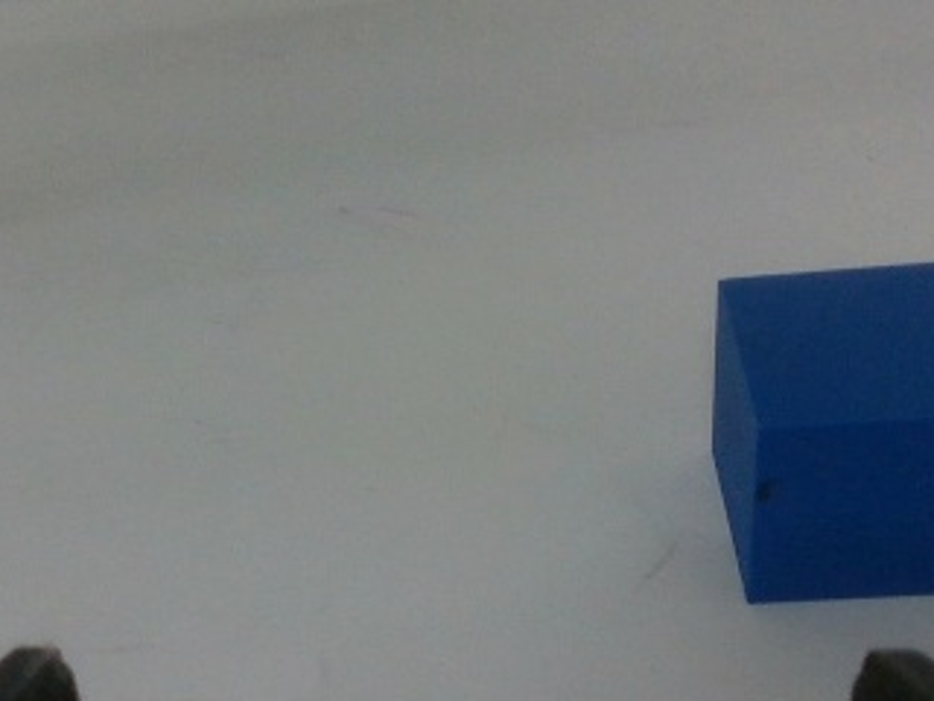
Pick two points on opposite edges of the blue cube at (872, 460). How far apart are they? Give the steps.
Actual span ≈ 7.0 cm
Endpoints: (862, 269), (880, 596)
Span in the image = √((880 − 862)² + (596 − 269)²) = 327 px
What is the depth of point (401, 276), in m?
0.401
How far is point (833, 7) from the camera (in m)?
0.512
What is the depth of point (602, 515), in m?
0.313
